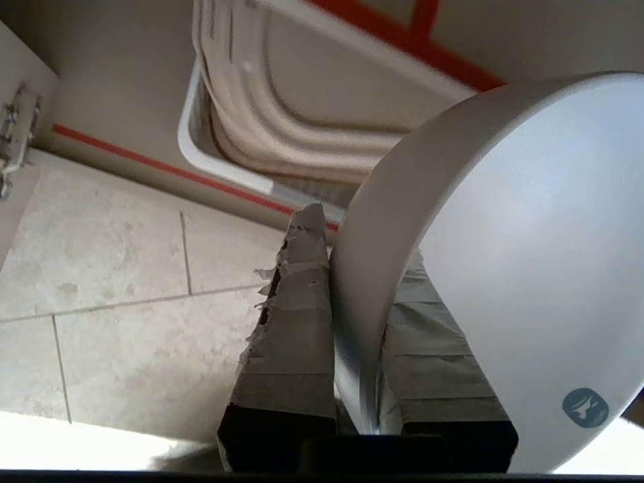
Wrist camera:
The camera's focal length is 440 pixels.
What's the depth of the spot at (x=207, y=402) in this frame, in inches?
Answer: 25.8 inches
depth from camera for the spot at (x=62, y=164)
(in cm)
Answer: 45.7 centimeters
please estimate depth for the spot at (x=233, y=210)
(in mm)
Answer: 555 millimeters
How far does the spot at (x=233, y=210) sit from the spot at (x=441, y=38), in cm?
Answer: 41.4 centimeters
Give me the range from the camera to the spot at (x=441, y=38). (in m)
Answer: 0.178 meters
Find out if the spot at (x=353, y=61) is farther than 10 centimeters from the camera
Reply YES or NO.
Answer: YES
